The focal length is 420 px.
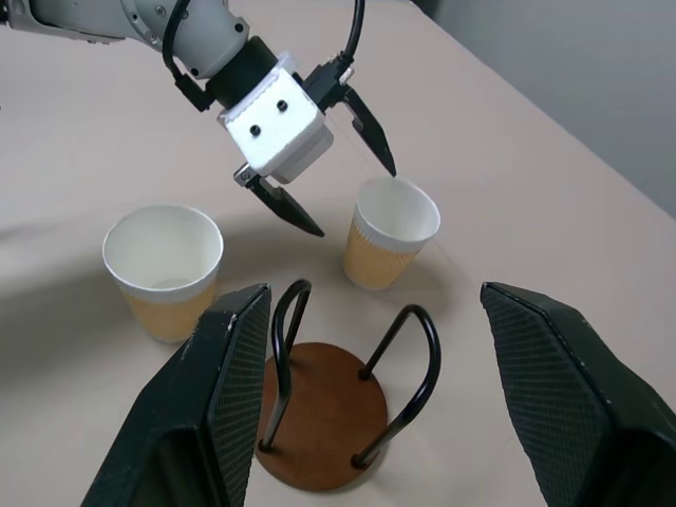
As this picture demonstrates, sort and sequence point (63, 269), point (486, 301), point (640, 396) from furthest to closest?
1. point (63, 269)
2. point (486, 301)
3. point (640, 396)

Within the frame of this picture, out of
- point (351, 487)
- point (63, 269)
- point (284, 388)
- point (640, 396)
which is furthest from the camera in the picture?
point (63, 269)

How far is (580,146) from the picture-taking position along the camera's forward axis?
0.659 m

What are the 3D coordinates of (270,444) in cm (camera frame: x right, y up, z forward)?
(-4.0, -12.2, 26.4)

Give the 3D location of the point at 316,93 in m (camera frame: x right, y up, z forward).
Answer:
(-0.009, 0.091, 0.236)

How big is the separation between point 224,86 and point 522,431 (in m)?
0.252

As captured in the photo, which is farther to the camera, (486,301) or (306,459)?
(306,459)

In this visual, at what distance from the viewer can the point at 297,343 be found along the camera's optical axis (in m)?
0.338

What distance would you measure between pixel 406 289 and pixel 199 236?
0.195 metres

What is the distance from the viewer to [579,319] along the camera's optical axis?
0.076 meters

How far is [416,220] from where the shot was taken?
36.1 centimetres

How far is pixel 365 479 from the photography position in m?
0.281

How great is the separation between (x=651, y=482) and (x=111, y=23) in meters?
0.301

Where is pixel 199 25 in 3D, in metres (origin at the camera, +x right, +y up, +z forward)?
(-0.078, 0.132, 0.240)

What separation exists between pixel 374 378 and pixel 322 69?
0.226 metres

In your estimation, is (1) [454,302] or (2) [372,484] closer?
(2) [372,484]

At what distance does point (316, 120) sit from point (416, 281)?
0.738 ft

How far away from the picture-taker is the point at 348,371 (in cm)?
32.6

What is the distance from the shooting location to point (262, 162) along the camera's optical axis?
0.743ft

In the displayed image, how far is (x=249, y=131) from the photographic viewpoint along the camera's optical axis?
23.5 centimetres

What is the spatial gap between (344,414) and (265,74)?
0.239m

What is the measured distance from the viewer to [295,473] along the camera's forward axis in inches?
10.63

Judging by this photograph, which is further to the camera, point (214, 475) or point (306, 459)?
point (306, 459)
